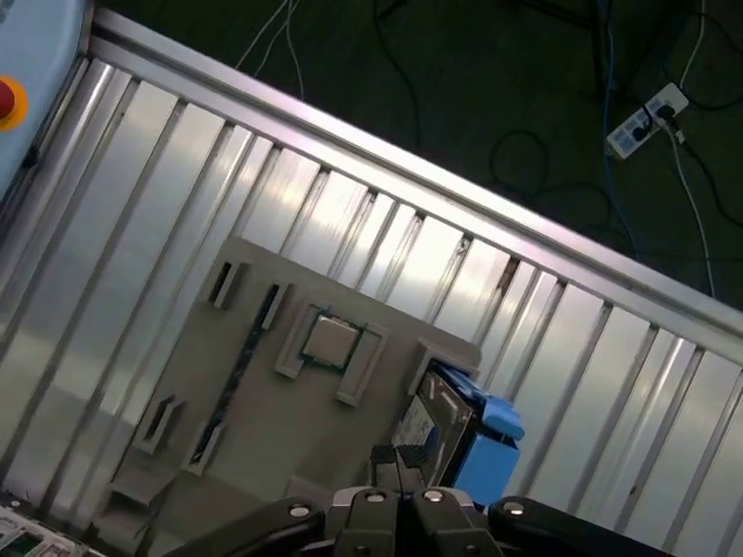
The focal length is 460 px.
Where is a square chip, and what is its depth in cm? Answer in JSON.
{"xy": [330, 342], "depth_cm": 32.8}
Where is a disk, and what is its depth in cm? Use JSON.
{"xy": [441, 432], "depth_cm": 21.5}
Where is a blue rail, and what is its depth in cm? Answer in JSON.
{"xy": [495, 447], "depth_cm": 18.7}
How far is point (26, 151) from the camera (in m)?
0.317
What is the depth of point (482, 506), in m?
0.188
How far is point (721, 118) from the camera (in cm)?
120.9
